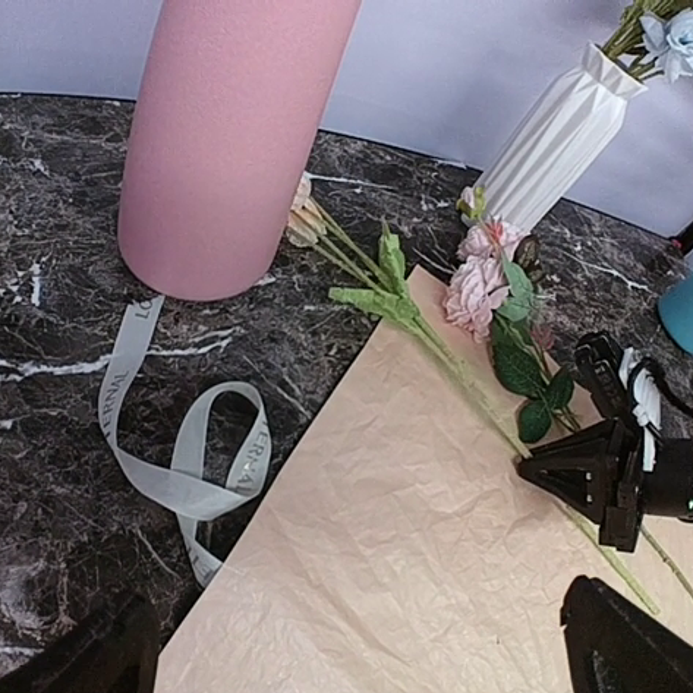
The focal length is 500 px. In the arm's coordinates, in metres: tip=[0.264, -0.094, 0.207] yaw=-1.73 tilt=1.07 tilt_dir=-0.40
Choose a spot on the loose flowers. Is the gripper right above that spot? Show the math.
Loose flowers: pixel (478, 286)
Spot straight below the gripper: (223, 636)
Error right in the image ≈ 0.171 m
Error up in the image ≈ 0.264 m
Image right, in the arm's axes = (cos(yaw), sin(yaw)) = (cos(-1.73), sin(-1.73)) = (-0.159, -0.987)
Image up, in the arm's axes = (-sin(yaw), cos(yaw)) = (0.987, -0.159)
Move = error right × image right + error up × image up = 0.171 × (-0.159, -0.987) + 0.264 × (0.987, -0.159) = (0.233, -0.211) m
Target = tip + move = (0.264, -0.094) + (0.233, -0.211) = (0.497, -0.305) m
Length of the move = √(0.233² + (-0.211)²) = 0.314 m
Lined up (within 0.02 m)? 0.314 ≥ 0.02, so no
